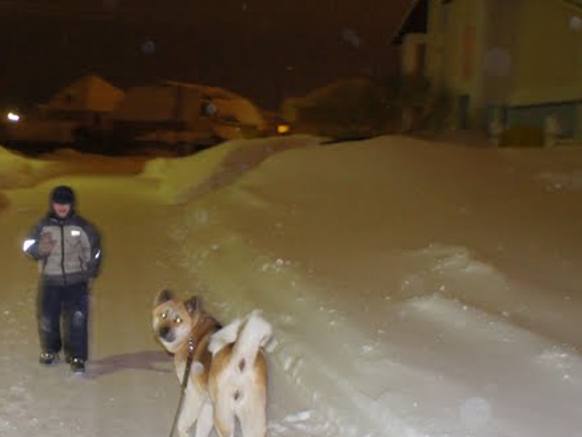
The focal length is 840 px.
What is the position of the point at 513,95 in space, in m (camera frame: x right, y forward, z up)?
(9.11, 36.30, 5.12)

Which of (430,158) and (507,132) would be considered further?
(507,132)

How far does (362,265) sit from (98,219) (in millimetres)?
8714

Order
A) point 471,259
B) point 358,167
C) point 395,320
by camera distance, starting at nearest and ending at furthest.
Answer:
point 395,320, point 471,259, point 358,167

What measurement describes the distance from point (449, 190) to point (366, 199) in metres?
1.64

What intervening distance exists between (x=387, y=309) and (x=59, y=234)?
11.4ft

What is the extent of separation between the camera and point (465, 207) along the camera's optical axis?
15406mm

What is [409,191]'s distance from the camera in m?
17.5

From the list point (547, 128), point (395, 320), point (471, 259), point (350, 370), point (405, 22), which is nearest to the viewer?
point (350, 370)

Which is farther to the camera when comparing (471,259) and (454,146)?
(454,146)

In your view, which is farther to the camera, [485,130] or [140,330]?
[485,130]

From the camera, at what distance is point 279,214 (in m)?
16.2

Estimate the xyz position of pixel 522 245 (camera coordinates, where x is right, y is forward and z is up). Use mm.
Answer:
(3072, 11809, -355)

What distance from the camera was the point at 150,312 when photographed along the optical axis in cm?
943

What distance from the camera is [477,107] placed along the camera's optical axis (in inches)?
1450

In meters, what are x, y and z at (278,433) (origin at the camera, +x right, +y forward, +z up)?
(-0.10, 5.87, -1.49)

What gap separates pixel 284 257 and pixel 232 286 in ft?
4.20

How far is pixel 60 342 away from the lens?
7.10m

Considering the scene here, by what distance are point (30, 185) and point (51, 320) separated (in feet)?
79.9

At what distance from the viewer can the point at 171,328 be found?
205 inches

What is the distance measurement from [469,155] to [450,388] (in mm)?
15886

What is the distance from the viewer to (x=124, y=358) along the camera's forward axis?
24.7ft

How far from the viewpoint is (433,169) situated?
768 inches
